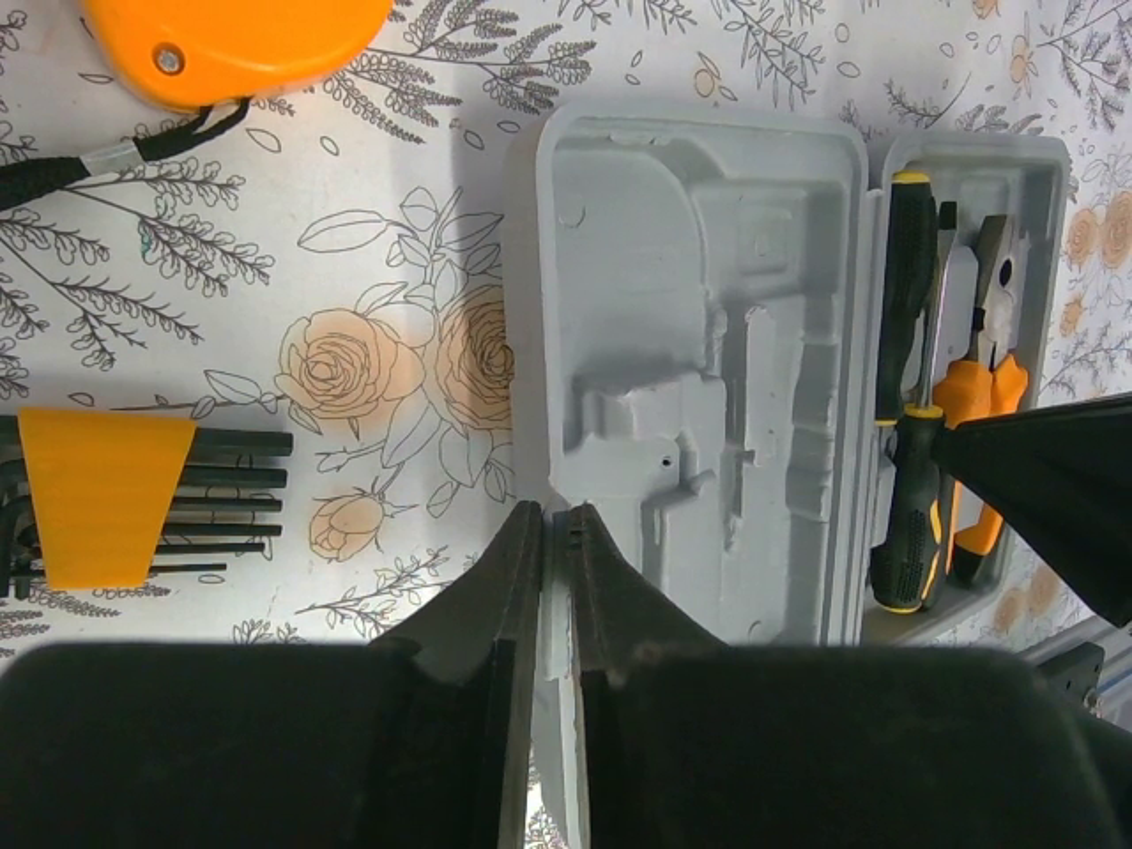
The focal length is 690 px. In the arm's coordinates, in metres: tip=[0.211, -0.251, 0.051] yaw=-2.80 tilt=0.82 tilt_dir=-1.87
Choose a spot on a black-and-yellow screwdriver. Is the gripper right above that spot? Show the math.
Black-and-yellow screwdriver: pixel (910, 561)
Where the gripper would land: (470, 469)
Gap right in the image ≈ 0.169 m
Gap up in the image ≈ -0.058 m
Image right, in the arm's axes = (cos(yaw), sin(yaw)) = (cos(-2.80), sin(-2.80)) = (-0.942, -0.335)
Image up, in the arm's axes = (-sin(yaw), cos(yaw)) = (0.335, -0.942)
Move = gap right × image right + gap up × image up = 0.169 × (-0.942, -0.335) + (-0.058) × (0.335, -0.942) = (-0.179, -0.002) m
New position = tip + move = (0.211, -0.251) + (-0.179, -0.002) = (0.032, -0.253) m
Length of the move = √((-0.179)² + (-0.002)²) = 0.179 m
Lined up (within 0.02 m)? 0.179 ≥ 0.02, so no
